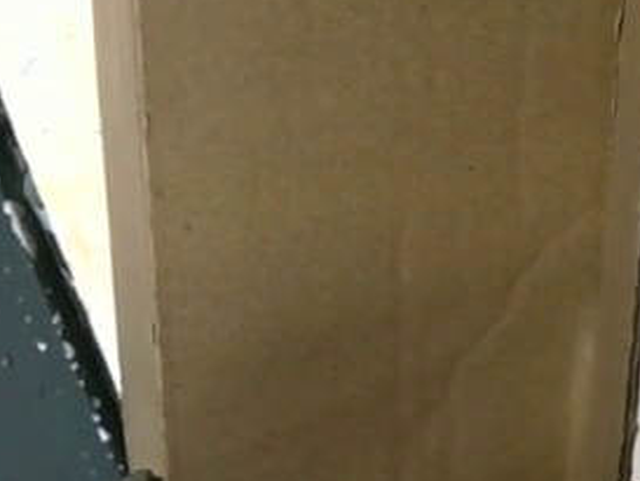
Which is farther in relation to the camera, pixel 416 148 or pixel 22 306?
pixel 22 306

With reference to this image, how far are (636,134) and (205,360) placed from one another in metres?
0.060

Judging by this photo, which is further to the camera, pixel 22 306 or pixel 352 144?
pixel 22 306

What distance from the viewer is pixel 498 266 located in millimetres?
128

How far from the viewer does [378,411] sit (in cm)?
13.1

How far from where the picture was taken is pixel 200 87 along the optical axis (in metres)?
0.123

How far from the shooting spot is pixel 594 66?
123 millimetres

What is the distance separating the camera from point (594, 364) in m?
0.130

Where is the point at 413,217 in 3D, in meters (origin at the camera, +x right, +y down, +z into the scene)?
(0.012, -0.003, 0.127)

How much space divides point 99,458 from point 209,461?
0.215 meters

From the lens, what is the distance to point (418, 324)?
0.129 m

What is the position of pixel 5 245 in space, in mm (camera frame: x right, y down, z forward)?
(-95, 2, 321)

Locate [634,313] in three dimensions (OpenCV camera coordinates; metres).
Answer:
(0.039, 0.009, 0.123)

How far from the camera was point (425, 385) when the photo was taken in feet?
0.429

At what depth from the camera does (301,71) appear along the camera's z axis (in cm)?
12.3

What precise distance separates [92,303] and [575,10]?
23.1cm

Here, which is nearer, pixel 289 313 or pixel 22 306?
pixel 289 313

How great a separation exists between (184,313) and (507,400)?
4.3 centimetres

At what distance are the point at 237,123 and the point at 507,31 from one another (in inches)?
1.34

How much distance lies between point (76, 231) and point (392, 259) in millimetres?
209

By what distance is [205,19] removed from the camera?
0.400ft
